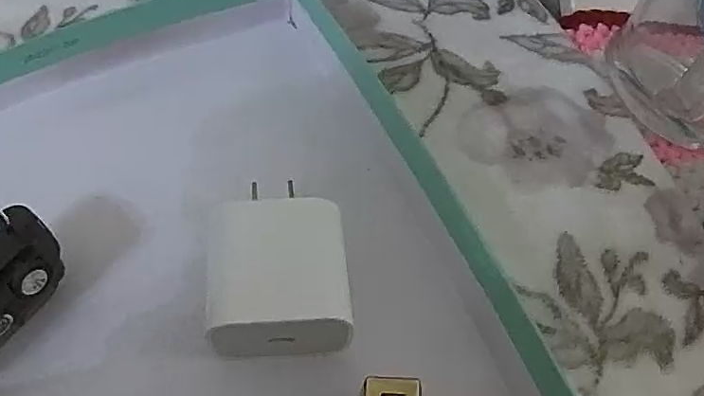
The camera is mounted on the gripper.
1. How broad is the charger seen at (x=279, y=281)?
4.0 cm
